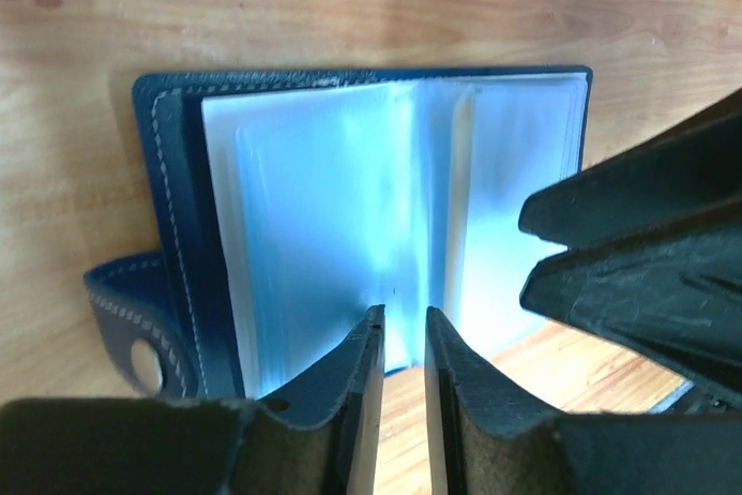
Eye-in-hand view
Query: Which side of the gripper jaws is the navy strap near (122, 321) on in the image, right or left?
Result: left
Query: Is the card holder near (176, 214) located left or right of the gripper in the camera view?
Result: left
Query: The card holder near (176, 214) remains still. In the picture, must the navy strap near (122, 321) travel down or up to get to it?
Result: up
